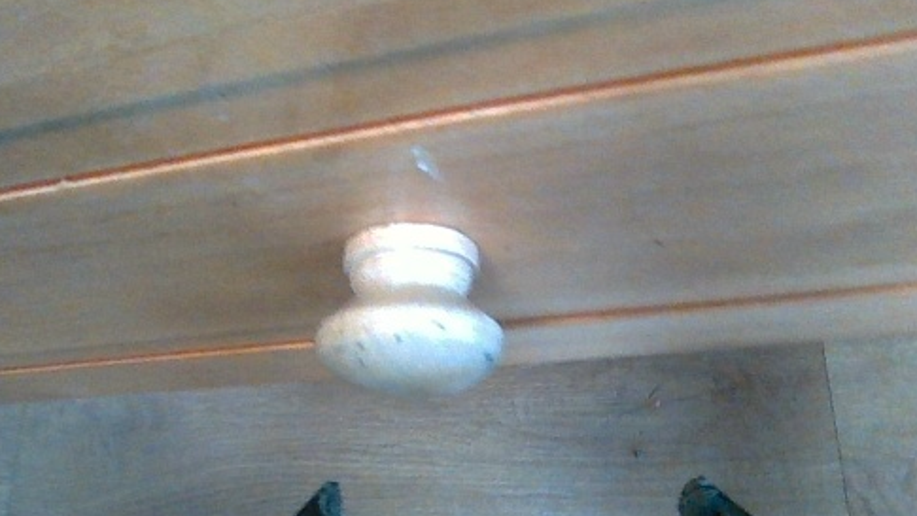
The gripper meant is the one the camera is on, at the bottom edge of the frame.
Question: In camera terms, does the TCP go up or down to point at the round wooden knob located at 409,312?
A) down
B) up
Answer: B

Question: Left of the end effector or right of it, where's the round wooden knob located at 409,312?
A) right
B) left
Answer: B

